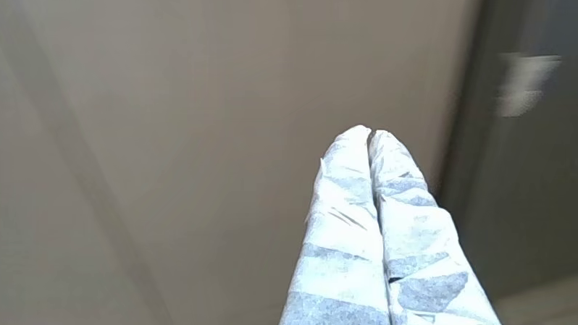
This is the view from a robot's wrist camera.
Prompt: is the surface at (184, 247) closer than 40 cm to the camera
Reply YES or NO.
Response: NO

Prompt: Let me know the depth of the surface at (212, 59). I need it in centimeters. Reply in plain English.
Response: 57.7 cm from the camera.

Prompt: The surface at (439, 72) is less than 130 cm from camera, true? Reply YES or NO.
Response: YES

Prompt: How far away does the surface at (398, 58) sit from the point where this was shot (centimeters)? Reply in plain English.
Response: I'd estimate 63.1 cm.

Prompt: Please report the distance between the lens and the surface at (508, 294). I need it in centimeters. Reply in plain English.
Response: It's 104.7 cm away.

Prompt: Who's closer to the camera, the surface at (30, 132) or the surface at (73, 223)? Reply in plain English.
Response: The surface at (30, 132) is in front.

